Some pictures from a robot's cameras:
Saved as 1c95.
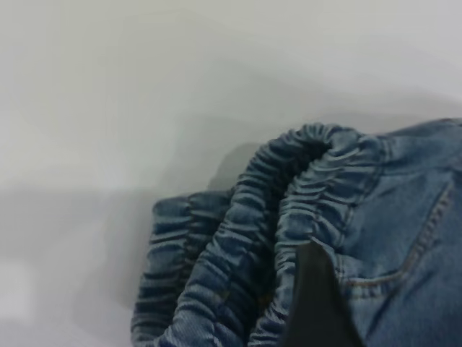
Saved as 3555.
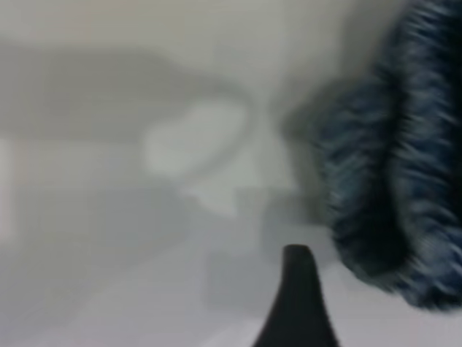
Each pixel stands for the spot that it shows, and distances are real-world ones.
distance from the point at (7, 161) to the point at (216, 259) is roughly 8.0 cm
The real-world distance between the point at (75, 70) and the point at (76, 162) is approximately 3.0 cm.
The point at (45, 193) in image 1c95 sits 19.7 cm from the camera.
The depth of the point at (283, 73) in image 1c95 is 24.9 cm.
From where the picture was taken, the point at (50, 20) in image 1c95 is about 21.2 cm away.
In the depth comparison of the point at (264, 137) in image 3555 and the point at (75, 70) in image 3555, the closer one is the point at (75, 70) in image 3555.
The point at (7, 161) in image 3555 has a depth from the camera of 14.4 cm.
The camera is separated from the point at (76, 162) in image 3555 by 15.1 cm.
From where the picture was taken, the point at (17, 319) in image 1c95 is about 18.5 cm away.
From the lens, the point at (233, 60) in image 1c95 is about 24.0 cm away.
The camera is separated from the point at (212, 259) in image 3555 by 17.1 cm.
